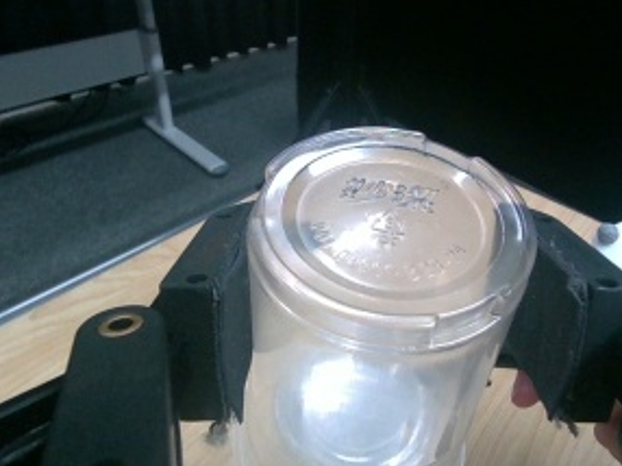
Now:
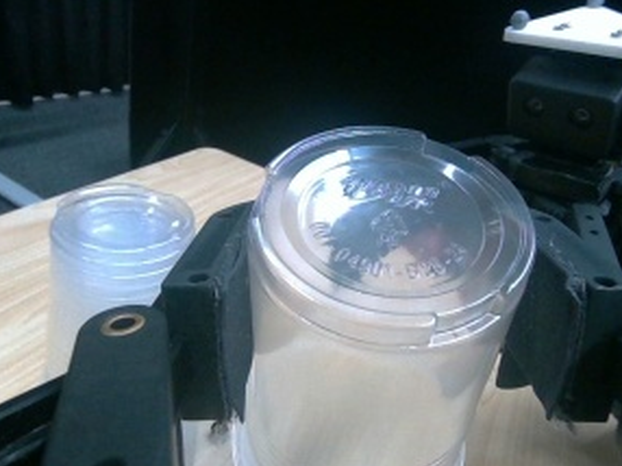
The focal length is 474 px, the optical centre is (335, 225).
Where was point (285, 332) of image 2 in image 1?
moved
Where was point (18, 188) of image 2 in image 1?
[202, 149]
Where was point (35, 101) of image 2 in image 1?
[213, 62]
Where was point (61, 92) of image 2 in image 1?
[234, 51]
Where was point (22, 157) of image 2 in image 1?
[205, 119]
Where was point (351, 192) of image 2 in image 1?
moved
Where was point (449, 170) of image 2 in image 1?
moved
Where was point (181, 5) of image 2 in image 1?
out of view
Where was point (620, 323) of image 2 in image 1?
on the gripper
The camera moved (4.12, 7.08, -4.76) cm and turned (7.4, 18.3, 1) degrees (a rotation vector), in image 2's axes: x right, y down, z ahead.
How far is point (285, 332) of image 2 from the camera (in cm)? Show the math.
In image 1: it moved, so can't triangulate
Depth ≈ 8.2 cm
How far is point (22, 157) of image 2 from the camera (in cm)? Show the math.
In image 1: (205, 119)
Lens distortion: small
Corrected for the turn = (205, 119) rotated by (-7.4, -18.3, -1) degrees = (23, 175)
Disparity in y = 175 - 157 = 18 px
Pixels from centre = 175 - 225 = -50 px
Depth = (focal length × move down - pixels from centre × move ahead) / disparity = (474 × 7.08 - (-50) × (-4.76)) / 18 = (3355.92 - 238) / 18 = 3117.92 / 18 = 173.2 cm
